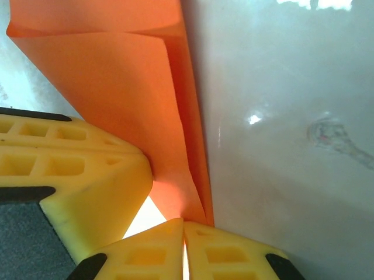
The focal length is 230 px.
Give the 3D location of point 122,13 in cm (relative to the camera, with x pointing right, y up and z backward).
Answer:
(-1.7, 3.5, -6.2)

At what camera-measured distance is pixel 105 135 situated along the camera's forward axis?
91mm

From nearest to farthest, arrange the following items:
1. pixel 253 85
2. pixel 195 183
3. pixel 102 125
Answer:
pixel 253 85 < pixel 195 183 < pixel 102 125

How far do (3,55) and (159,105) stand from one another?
0.141 metres

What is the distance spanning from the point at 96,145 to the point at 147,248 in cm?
4.0

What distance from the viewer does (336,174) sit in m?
0.046

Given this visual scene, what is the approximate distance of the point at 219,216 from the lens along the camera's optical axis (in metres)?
0.076

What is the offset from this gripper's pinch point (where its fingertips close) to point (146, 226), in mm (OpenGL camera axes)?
(-21, -8, -25)

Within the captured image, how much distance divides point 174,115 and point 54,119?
0.186 ft

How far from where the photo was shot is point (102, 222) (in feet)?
0.222

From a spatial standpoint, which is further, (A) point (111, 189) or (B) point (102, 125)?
(B) point (102, 125)

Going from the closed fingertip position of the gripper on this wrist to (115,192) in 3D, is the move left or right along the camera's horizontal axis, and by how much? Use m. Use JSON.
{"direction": "left", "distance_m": 0.023}

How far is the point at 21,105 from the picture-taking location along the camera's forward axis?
0.551 ft

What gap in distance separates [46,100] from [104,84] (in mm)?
73

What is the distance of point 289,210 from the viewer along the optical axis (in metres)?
0.057

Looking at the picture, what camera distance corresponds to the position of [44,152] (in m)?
0.070

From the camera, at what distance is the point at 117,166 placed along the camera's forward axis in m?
0.074

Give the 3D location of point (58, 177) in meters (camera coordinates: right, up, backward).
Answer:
(-0.035, -0.010, -0.062)

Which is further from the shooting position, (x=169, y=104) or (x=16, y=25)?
(x=16, y=25)

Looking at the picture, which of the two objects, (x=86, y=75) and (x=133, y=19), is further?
(x=86, y=75)

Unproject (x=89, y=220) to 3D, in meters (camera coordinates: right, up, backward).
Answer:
(-0.027, -0.022, -0.063)

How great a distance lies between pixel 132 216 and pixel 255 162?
0.049 metres

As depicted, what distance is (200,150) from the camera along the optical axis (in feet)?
0.221

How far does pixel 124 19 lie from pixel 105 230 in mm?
61

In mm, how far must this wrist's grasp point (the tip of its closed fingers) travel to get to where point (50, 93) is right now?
101

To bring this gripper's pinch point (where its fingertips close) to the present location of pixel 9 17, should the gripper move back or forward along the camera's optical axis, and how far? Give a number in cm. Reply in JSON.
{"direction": "forward", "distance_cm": 2.2}

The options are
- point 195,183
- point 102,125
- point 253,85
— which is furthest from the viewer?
point 102,125
